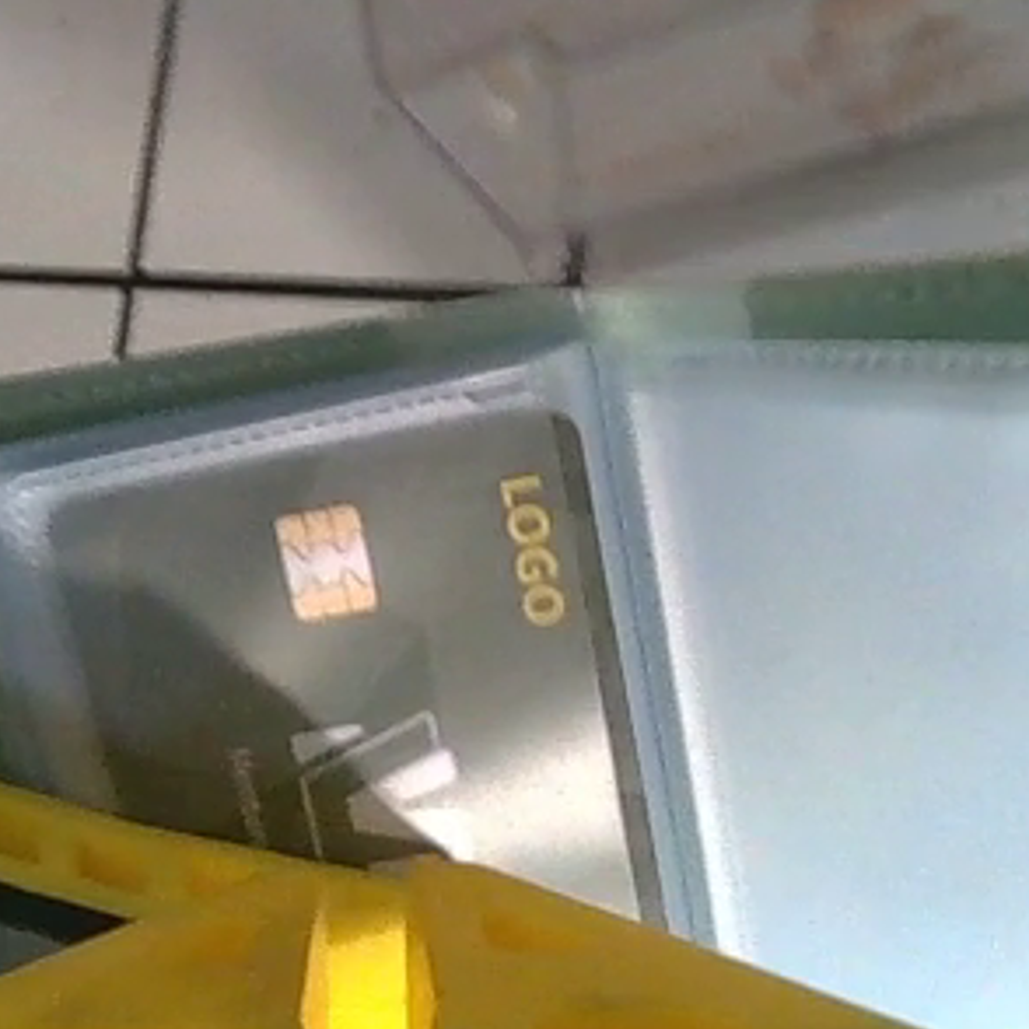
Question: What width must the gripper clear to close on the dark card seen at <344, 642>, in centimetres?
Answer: 5.3

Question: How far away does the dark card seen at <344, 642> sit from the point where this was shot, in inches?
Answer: 5.4

